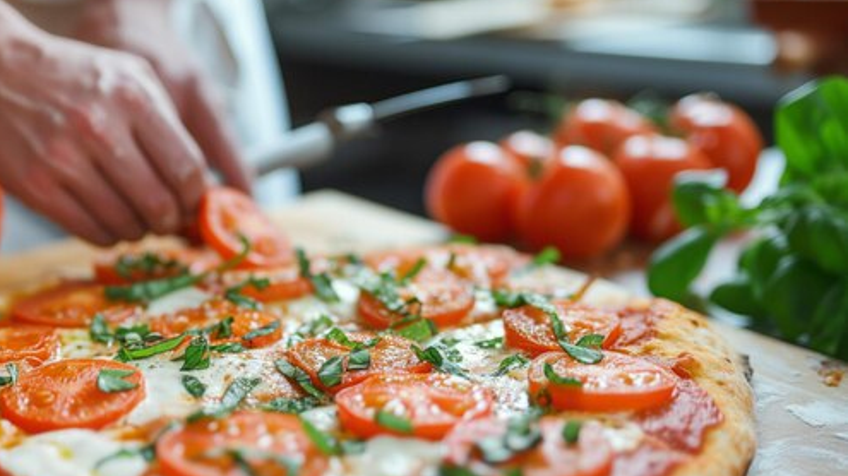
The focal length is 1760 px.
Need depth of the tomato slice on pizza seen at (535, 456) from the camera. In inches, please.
approx. 21.7 in

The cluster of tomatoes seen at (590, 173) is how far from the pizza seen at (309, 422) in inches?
approx. 12.6 in

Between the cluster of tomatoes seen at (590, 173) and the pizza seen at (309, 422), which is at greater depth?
the cluster of tomatoes

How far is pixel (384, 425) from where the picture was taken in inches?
approx. 22.6 in

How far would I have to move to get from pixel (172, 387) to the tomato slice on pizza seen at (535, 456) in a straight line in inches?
approx. 5.6 in

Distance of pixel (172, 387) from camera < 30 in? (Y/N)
Y

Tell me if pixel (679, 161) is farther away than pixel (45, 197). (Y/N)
Y

